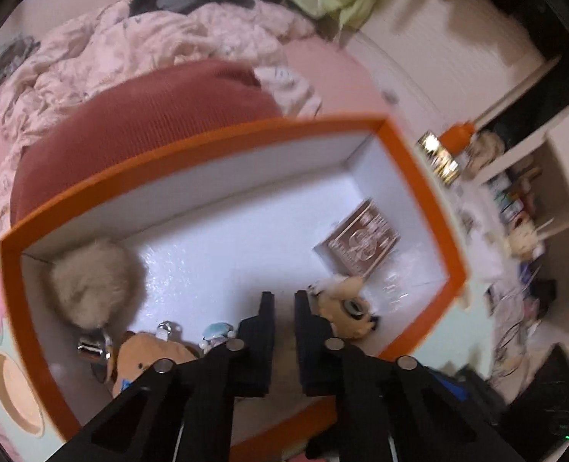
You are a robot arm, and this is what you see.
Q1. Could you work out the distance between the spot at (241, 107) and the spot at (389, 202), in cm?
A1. approx. 15.0 cm

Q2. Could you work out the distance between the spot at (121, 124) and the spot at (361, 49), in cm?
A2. approx. 92.7 cm

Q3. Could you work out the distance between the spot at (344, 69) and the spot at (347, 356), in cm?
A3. approx. 85.6 cm

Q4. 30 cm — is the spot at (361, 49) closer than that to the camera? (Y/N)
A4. N

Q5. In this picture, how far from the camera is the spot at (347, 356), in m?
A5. approx. 0.069 m

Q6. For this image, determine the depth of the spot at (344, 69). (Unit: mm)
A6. approx. 651 mm

